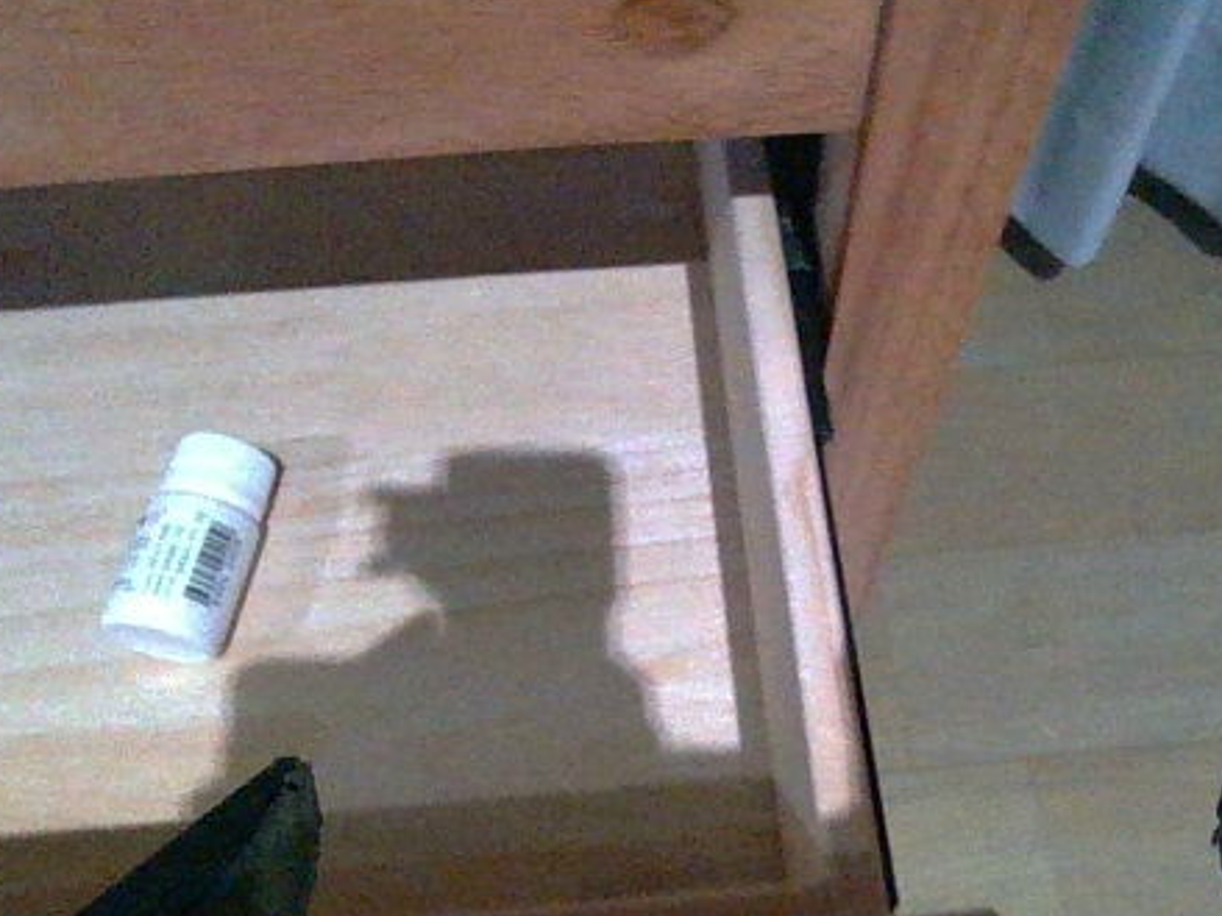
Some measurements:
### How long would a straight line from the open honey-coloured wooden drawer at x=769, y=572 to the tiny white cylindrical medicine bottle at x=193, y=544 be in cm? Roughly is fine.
15 cm

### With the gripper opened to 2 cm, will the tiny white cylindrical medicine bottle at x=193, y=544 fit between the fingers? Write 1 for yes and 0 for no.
0

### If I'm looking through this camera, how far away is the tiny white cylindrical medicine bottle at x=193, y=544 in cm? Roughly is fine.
28 cm

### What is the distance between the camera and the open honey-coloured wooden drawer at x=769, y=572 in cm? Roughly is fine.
25 cm

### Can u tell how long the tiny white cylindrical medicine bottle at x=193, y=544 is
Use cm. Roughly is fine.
6 cm

